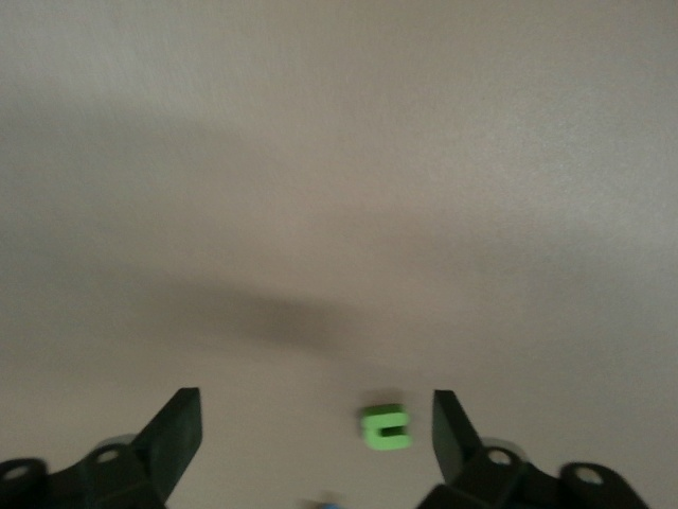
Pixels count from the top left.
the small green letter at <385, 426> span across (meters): 0.03
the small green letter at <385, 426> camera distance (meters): 0.22
